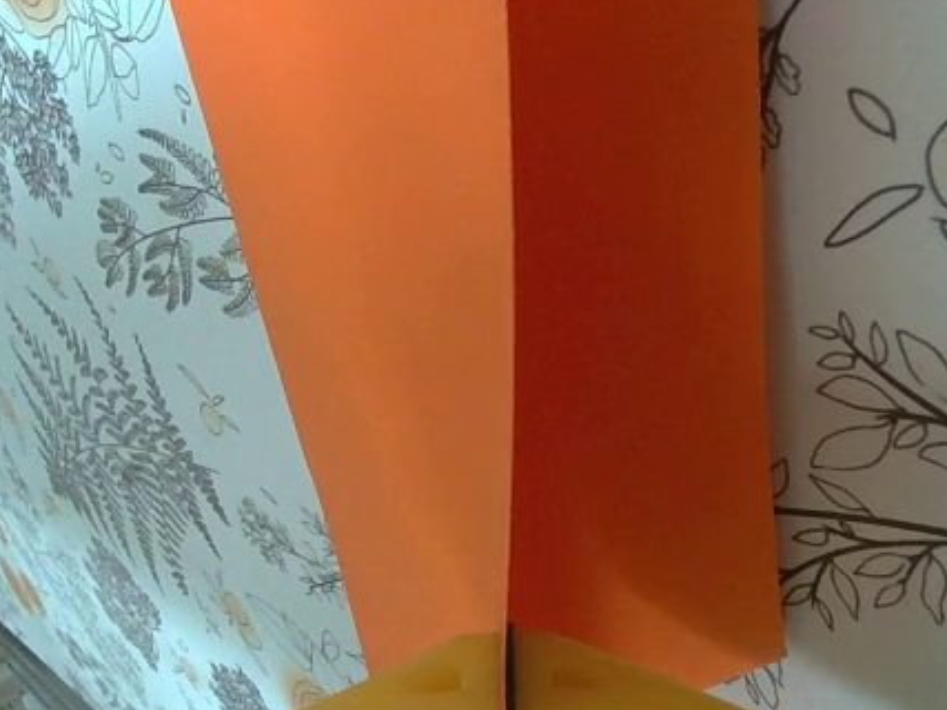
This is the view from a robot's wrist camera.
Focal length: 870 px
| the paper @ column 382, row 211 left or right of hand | Left |
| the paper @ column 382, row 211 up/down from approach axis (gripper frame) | Up by 4.1 centimeters |
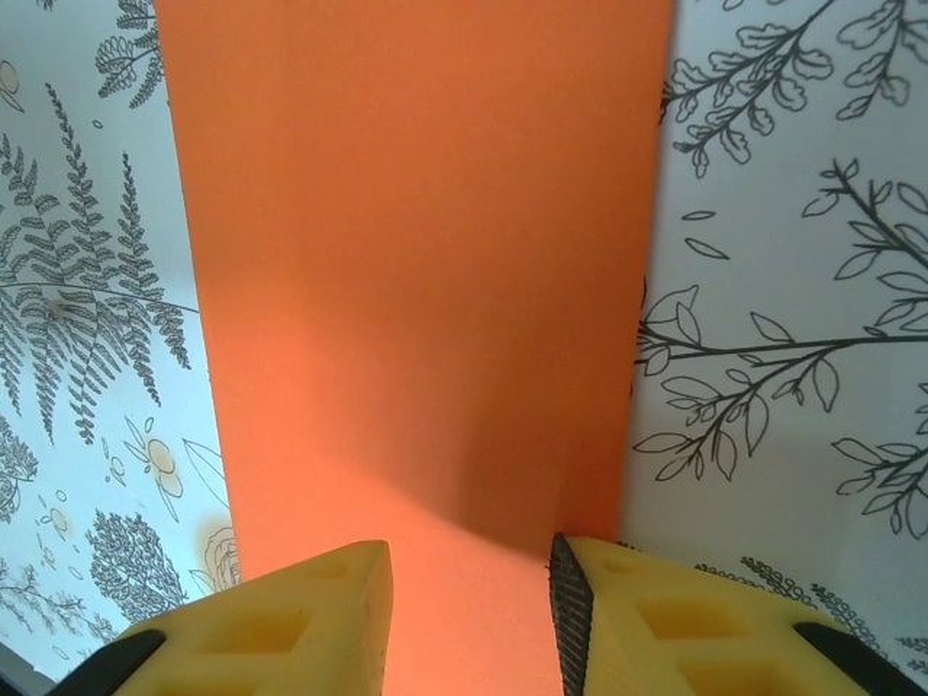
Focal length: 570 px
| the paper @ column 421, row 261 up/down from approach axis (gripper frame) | Up by 4.4 centimeters |
